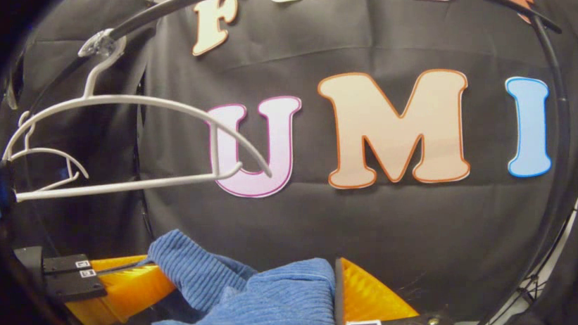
(1) Guess how far the spot at 167,61 is from the lens. No need to be exact. Reply in plain English.
Solution: Around 80 cm.
(2) Looking at this photo, what's the depth of the spot at 507,159? No need to be exact. Reply in plain English.
Solution: Approximately 38 cm.
(3) What is the distance between the camera and the spot at 177,217? No need to be exact. Reply in plain English.
Solution: It's 76 cm away.
(4) Is it the case that the spot at 353,174 is closer to the camera than the spot at 248,74? Return a boolean.
Solution: true
(5) Under 88 cm from the camera, the spot at 505,191? Return a boolean.
Solution: true
